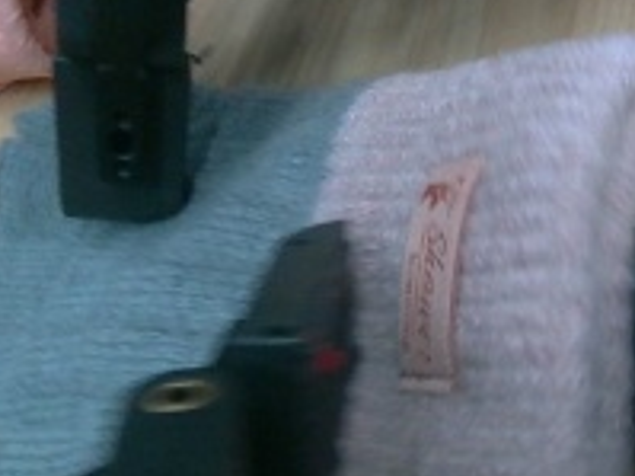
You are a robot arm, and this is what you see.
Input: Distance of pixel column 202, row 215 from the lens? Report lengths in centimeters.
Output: ~14.2 cm
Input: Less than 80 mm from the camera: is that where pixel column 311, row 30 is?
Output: no
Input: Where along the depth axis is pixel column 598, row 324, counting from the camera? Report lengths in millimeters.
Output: ~78 mm
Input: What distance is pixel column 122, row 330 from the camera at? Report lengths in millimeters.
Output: ~137 mm
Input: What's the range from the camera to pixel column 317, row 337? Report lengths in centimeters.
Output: ~7.5 cm
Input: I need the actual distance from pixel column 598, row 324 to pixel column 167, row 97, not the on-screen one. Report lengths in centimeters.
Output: ~7.8 cm
